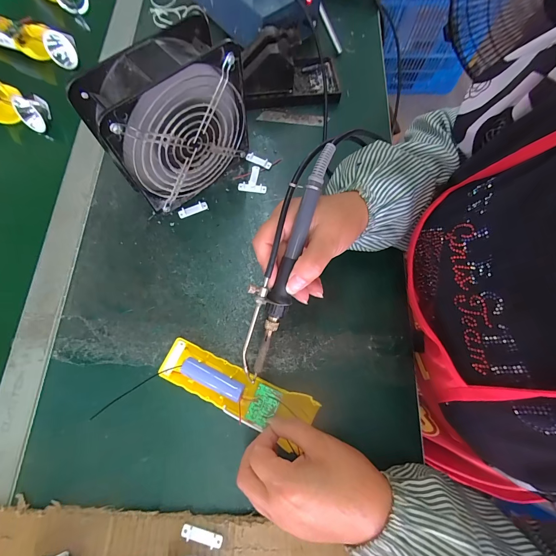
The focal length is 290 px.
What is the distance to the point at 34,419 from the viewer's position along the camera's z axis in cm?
29.0

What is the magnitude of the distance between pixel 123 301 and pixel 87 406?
0.364 feet

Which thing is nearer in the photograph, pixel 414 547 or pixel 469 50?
pixel 414 547

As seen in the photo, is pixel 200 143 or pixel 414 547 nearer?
pixel 414 547

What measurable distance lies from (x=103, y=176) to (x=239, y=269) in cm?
22.4

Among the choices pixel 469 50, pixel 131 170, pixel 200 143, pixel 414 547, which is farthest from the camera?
pixel 469 50

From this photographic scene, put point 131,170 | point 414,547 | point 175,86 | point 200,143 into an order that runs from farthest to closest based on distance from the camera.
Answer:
point 200,143, point 131,170, point 175,86, point 414,547

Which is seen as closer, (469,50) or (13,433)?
(13,433)

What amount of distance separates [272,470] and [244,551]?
0.110 metres

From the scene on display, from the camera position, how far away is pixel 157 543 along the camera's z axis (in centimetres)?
25.9

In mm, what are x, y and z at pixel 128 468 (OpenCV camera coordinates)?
(-145, 185, 282)

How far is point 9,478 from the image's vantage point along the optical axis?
0.274 m

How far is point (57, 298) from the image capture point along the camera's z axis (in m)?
0.331

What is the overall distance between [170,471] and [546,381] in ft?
1.042

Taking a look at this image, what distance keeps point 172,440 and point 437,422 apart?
0.968 ft

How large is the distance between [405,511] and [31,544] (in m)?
0.319

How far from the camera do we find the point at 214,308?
1.095 ft

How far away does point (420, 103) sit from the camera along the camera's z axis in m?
1.446

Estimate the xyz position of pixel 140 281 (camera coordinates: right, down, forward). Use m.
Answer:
(-0.160, 0.004, 0.340)

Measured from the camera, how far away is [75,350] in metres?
0.314

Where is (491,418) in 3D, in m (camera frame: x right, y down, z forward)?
(0.154, 0.101, 0.210)

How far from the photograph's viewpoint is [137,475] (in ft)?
0.922

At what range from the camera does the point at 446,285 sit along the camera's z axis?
25.6 cm
